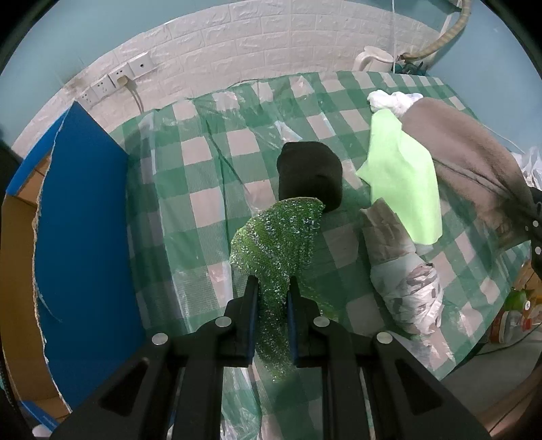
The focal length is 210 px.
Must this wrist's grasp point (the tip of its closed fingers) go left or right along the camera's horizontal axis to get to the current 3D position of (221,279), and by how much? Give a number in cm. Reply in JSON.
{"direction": "left", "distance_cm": 3.8}

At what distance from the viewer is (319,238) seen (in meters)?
0.18

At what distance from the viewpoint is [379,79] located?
0.23 metres

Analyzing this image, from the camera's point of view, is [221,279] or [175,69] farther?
[175,69]

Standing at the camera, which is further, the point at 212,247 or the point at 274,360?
the point at 212,247

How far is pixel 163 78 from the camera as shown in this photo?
0.53m

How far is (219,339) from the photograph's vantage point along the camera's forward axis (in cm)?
6.9

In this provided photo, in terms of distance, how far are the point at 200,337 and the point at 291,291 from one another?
0.161ft

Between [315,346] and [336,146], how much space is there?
206 millimetres

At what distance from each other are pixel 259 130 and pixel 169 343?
0.21 metres

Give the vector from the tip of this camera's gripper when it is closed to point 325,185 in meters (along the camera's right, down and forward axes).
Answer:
(0.040, -0.065, 0.013)

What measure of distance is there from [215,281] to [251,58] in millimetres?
790

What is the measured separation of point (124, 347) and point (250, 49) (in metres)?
0.85

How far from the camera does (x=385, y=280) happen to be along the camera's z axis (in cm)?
14.0

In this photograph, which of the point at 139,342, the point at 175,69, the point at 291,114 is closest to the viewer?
the point at 139,342

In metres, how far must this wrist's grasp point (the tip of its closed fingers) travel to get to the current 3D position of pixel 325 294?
0.06

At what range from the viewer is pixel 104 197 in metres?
0.15

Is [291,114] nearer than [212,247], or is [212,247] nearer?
[212,247]

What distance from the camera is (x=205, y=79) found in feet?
1.99

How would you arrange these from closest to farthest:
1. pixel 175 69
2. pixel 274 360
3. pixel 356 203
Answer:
pixel 274 360, pixel 356 203, pixel 175 69

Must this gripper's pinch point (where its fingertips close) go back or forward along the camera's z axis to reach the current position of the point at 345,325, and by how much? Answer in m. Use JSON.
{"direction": "forward", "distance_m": 0.025}

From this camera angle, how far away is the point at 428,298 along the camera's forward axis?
0.11 metres

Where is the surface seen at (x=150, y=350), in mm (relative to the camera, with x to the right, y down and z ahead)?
(-43, 44, 56)

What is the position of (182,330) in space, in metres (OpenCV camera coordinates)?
(-0.071, 0.084, 0.145)

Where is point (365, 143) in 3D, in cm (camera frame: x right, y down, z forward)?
(11.5, -10.1, 21.6)

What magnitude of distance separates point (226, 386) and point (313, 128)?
0.27m

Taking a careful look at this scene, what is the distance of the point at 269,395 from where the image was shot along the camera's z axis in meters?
0.13
